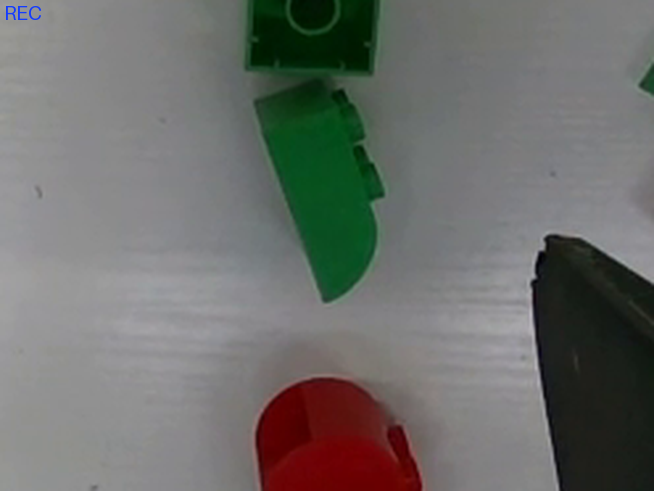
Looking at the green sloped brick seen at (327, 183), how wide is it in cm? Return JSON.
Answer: {"result_cm": 2.4}
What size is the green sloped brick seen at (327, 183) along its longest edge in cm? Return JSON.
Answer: {"result_cm": 4.9}
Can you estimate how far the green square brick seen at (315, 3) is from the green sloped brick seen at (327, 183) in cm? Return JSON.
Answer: {"result_cm": 4.3}
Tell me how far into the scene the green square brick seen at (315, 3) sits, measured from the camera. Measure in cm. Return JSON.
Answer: {"result_cm": 24.7}
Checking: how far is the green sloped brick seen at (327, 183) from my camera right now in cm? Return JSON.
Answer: {"result_cm": 24.8}
